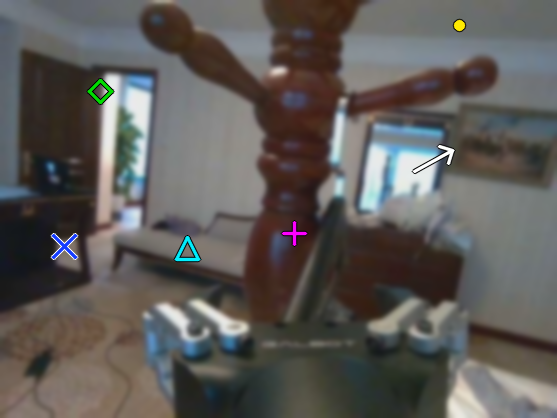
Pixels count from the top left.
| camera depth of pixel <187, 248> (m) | 3.14 |
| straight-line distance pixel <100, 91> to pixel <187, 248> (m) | 2.39 |
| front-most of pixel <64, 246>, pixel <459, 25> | pixel <459, 25> |
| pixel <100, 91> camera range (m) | 4.07 |
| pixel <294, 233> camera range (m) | 0.32 |
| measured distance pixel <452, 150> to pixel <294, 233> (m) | 3.15 |
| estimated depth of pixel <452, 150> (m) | 3.03 |
